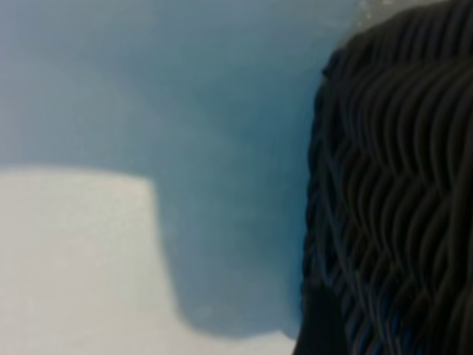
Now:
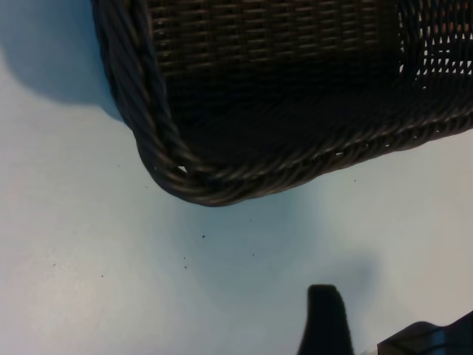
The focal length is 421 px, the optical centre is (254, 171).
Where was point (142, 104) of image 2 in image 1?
moved
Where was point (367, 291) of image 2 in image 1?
out of view
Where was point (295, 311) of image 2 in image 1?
out of view
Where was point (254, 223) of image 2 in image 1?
out of view
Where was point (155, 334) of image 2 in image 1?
out of view
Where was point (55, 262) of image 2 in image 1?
out of view
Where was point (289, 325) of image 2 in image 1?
out of view
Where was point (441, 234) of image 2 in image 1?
out of view
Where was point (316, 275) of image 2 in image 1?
out of view
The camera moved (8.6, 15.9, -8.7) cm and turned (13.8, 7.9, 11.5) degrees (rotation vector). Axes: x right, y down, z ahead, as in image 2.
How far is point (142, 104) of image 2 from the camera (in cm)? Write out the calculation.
Match in image 1: it moved, so can't triangulate
Depth: about 10.7 cm
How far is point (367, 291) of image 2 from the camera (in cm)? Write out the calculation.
Match in image 1: out of view, so can't triangulate
Depth: about 26.0 cm
